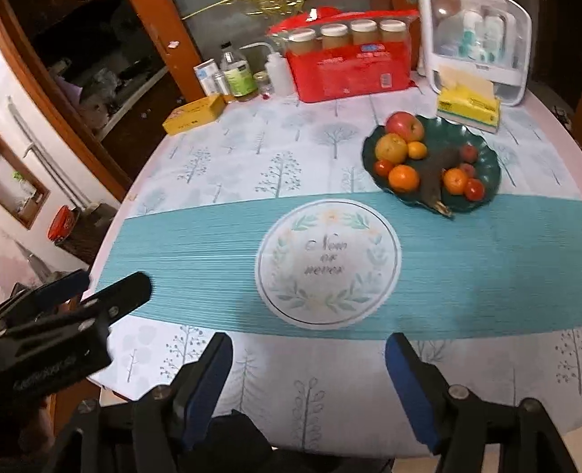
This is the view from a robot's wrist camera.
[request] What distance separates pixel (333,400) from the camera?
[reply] 0.265 m
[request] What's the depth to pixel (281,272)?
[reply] 0.380 m
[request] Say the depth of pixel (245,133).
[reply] 0.628 m
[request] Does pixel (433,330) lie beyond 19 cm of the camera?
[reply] yep
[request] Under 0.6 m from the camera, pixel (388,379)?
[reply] yep
